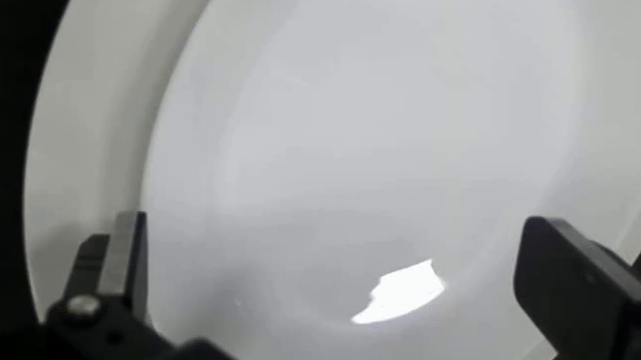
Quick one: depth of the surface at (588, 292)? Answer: Somewhere near 14.5 cm.
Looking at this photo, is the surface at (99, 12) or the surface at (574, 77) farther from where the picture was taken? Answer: The surface at (574, 77) is further.
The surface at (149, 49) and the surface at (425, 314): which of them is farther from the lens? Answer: The surface at (425, 314) is further.
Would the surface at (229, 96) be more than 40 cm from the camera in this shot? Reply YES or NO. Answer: NO
